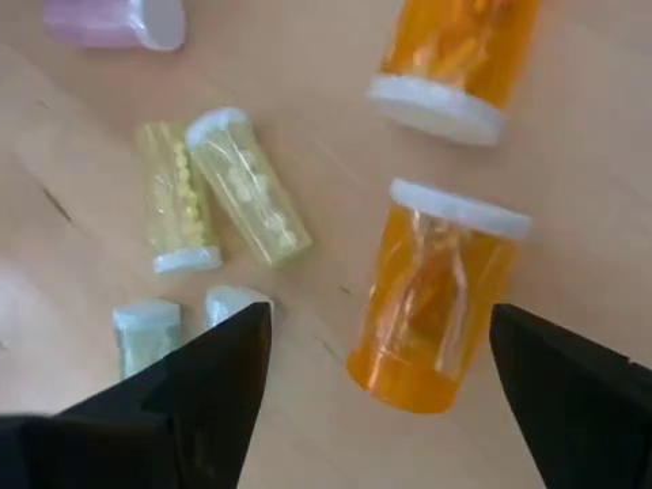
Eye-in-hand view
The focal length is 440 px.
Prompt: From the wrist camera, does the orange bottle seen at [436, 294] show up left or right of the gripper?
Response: right

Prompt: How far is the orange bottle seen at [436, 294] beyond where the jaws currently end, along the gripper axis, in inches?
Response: 0.8

